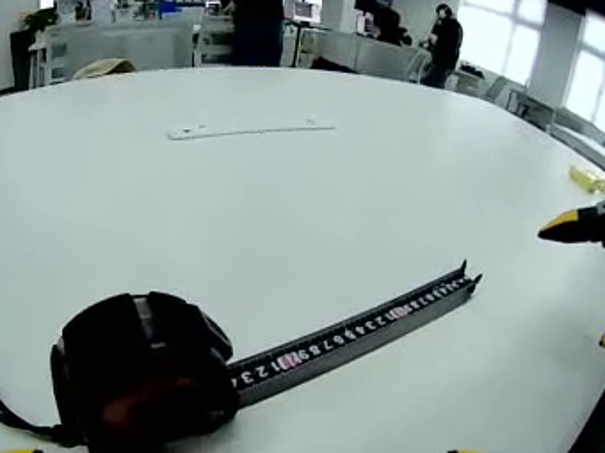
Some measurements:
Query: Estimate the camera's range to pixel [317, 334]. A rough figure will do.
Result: about 0.25 metres
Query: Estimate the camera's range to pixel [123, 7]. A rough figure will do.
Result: about 4.49 metres
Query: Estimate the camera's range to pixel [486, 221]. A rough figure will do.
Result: about 0.48 metres
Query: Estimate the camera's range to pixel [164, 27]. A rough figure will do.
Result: about 1.24 metres
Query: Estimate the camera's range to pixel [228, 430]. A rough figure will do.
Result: about 0.18 metres
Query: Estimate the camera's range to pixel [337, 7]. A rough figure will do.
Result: about 3.95 metres
